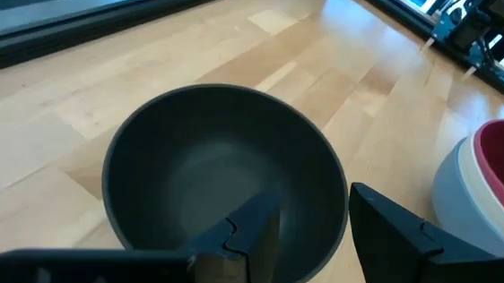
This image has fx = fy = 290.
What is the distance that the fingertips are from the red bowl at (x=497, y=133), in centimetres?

28 cm

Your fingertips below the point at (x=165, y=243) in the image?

no

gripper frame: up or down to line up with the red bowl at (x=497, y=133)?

down

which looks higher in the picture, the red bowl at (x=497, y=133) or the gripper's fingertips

the red bowl at (x=497, y=133)

